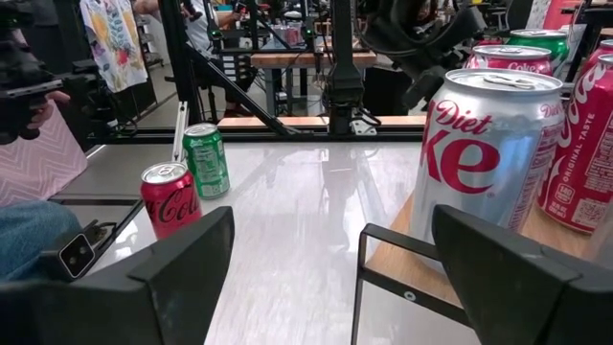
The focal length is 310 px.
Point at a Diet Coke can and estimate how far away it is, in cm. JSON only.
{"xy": [494, 124], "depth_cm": 14.6}
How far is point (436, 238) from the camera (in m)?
0.106
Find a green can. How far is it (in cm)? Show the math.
Pixel: (203, 144)
Edge pixels: (198, 125), (215, 198)
Apparent size = √((215 − 198)² + (198 − 125)²) = 75 px
Actual size ≈ 13.3 cm
Depth = focal length × actual size / apparent size = 310 × 13.3 / 75 = 55.0 cm
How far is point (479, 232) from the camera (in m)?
0.082
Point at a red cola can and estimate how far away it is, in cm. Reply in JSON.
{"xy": [578, 185], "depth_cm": 22.6}
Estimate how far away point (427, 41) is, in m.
0.419
